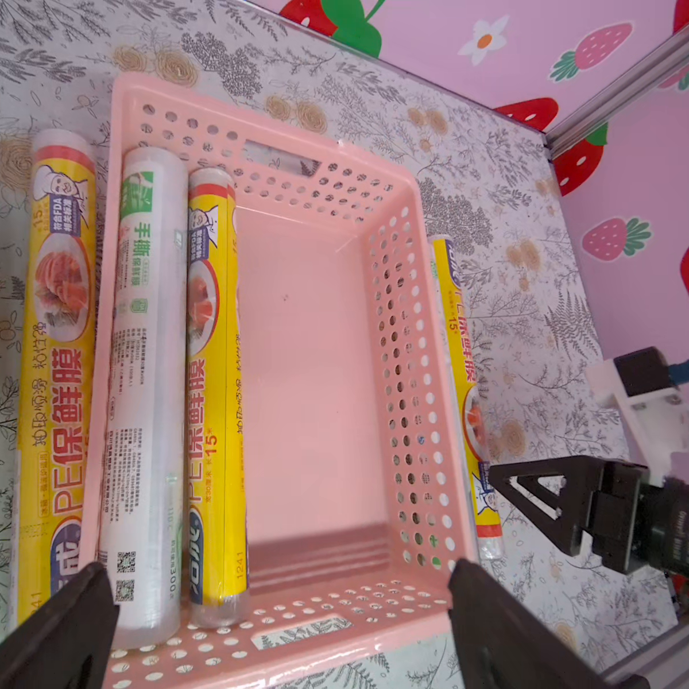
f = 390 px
### Were the photo reflected across its vertical midline, where would the white roll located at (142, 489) end up, right or left?
a) right
b) left
a)

### If this image were rotated 180 degrees, which side of the white roll would the gripper be on, right or left?
a) left
b) right
a)

